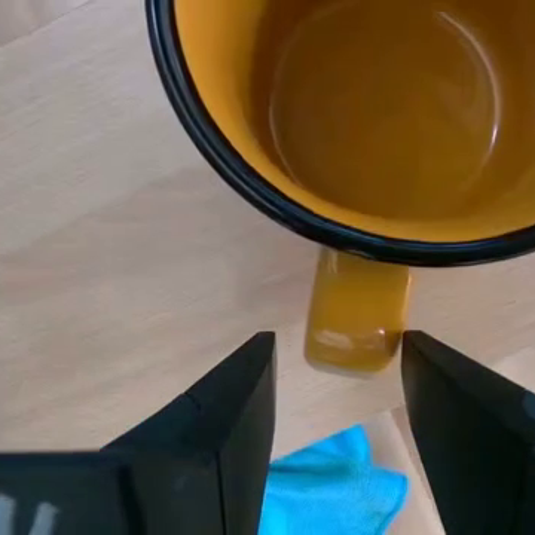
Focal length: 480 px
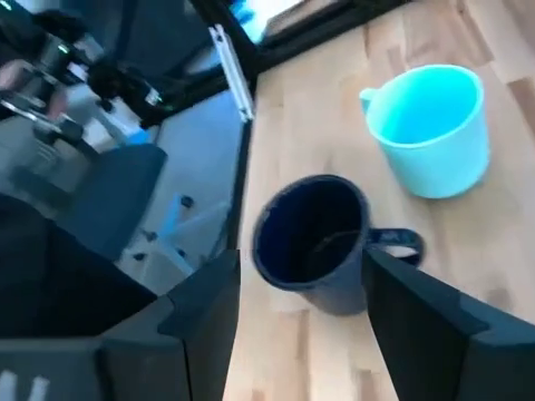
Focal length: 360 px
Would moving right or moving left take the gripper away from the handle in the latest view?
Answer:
left
